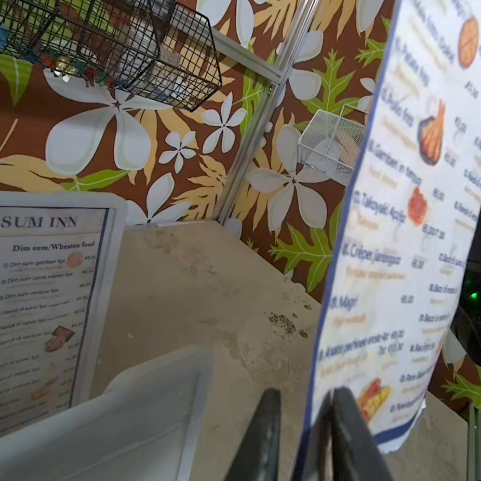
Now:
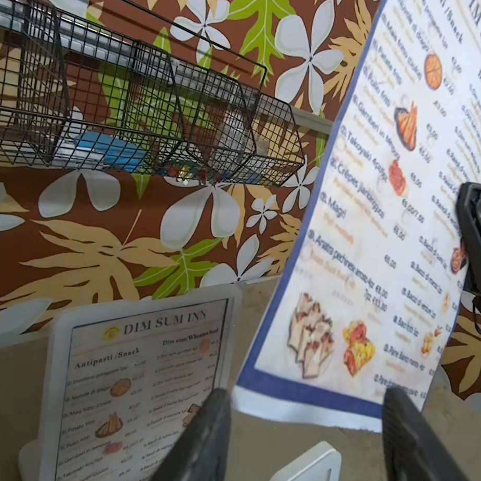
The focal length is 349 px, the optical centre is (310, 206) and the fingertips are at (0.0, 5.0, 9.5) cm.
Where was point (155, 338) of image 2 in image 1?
[0, 241]
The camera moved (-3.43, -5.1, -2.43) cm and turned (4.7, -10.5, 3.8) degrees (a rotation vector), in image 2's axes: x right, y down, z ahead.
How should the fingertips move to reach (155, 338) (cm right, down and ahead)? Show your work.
Match in image 1: (0, 241)
Lens distortion: small, but non-square pixels can throw off triangulation
Estimated depth ≈ 30.9 cm
Right of the camera ≈ -13.7 cm
Down from the camera ≈ 11.0 cm
From the fingertips = (right, down, depth) - fingertips = (-13.7, 11.0, 30.9) - (0.0, 5.0, 9.5) = (-13.7, 6.0, 21.4) cm
Would the fingertips close on that exact spot? no
